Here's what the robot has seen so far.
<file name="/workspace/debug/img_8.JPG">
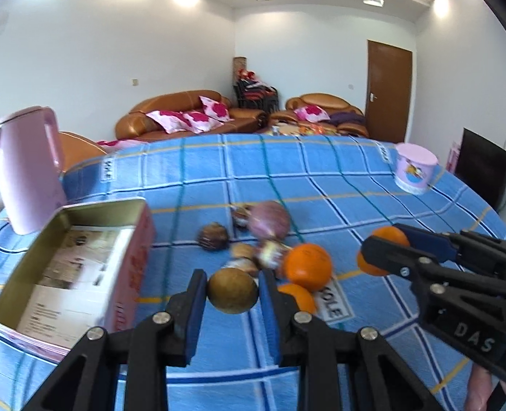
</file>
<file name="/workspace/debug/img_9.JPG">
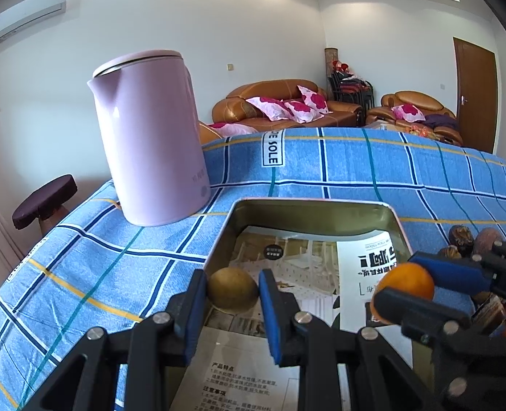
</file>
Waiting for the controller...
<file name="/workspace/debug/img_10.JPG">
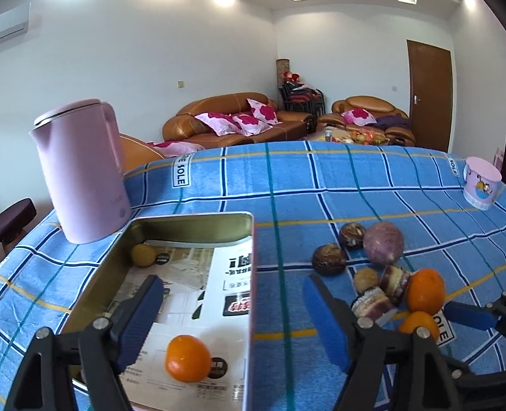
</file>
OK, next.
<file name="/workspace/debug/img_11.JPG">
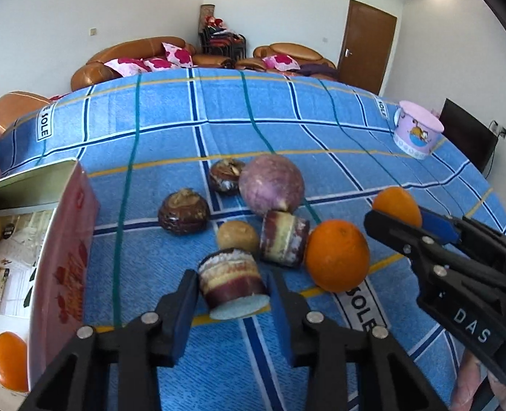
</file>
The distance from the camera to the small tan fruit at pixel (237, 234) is 13 centimetres.
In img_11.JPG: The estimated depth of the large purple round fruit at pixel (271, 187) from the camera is 14 centimetres.
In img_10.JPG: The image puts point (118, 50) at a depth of 153 centimetres.
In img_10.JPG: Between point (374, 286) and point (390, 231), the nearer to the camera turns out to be point (374, 286).
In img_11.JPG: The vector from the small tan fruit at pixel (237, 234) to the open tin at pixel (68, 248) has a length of 11 centimetres.
